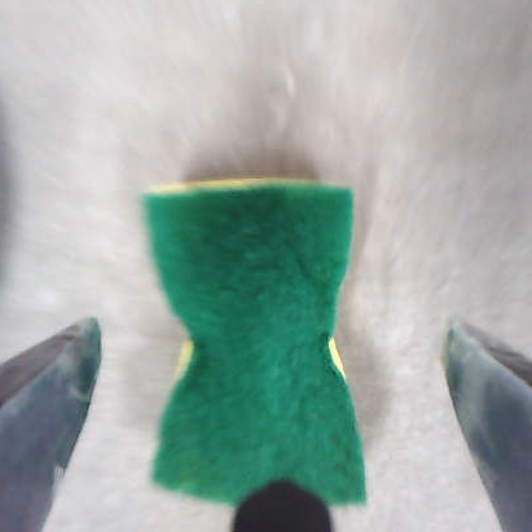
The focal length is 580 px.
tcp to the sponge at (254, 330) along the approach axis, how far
3.8 cm
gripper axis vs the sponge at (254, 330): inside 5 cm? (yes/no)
yes
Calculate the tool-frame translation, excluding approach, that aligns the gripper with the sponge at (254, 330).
0.5 cm to the left and 2.3 cm down
